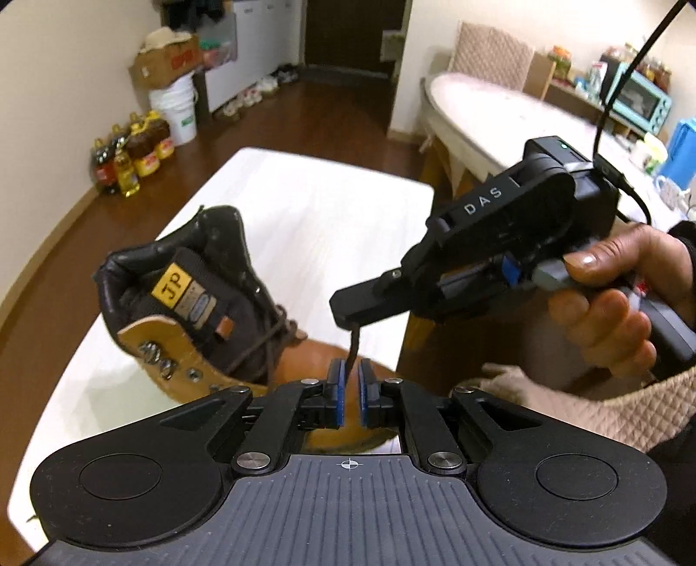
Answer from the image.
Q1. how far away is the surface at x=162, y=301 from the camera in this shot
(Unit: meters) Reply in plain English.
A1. The photo places the surface at x=162, y=301 at a depth of 0.19 meters.

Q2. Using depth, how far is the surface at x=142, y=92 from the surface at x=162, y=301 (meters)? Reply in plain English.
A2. The distance of the surface at x=142, y=92 from the surface at x=162, y=301 is about 2.27 meters.

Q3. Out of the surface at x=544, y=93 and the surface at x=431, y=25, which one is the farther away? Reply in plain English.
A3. Of the surface at x=544, y=93 and the surface at x=431, y=25, the more remote from the camera is the surface at x=431, y=25.

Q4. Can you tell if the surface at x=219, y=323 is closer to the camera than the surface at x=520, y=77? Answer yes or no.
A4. Yes.

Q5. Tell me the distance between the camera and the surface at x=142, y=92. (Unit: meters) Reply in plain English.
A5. The surface at x=142, y=92 is at a depth of 1.55 meters.

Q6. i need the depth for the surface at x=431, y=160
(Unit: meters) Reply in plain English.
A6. From where the picture was taken, the surface at x=431, y=160 is about 1.24 meters away.

